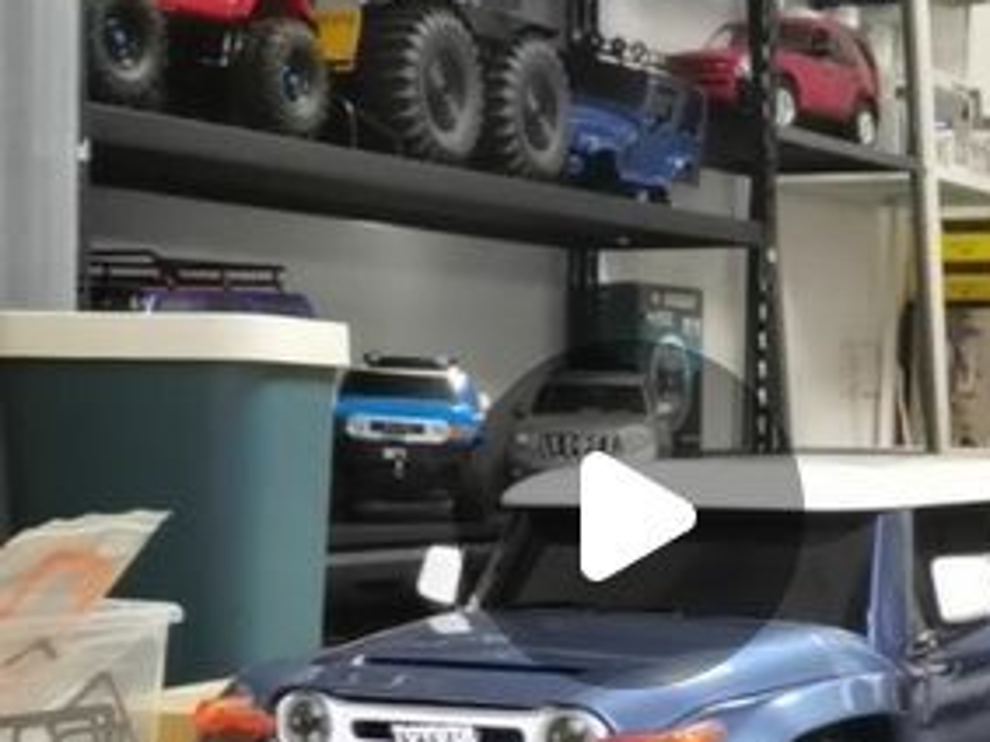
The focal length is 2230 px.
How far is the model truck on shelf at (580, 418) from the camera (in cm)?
307.4
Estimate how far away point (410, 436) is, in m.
3.48
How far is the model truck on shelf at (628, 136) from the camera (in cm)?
432.8
